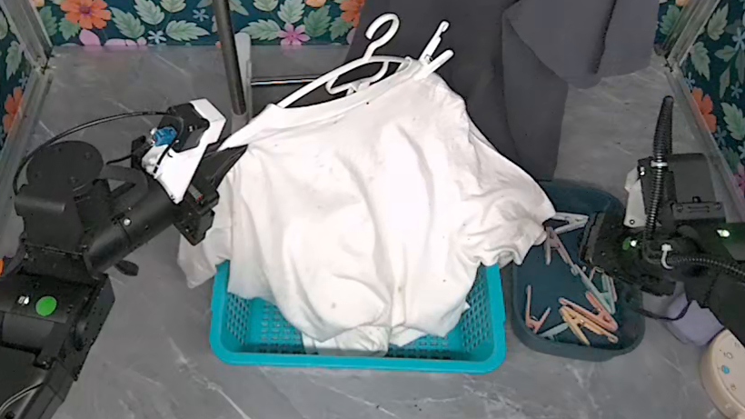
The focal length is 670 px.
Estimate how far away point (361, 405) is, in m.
0.838
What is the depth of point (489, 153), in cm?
88.9
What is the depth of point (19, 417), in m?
0.461
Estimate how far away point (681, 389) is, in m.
0.849
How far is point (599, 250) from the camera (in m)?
0.752
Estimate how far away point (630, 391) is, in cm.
84.9
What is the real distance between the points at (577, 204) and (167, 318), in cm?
62.1
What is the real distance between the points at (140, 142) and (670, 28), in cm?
103.5
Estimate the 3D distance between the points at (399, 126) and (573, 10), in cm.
24.9
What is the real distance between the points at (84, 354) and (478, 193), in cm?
50.5
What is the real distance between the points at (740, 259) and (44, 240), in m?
0.568
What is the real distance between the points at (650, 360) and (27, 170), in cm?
80.1
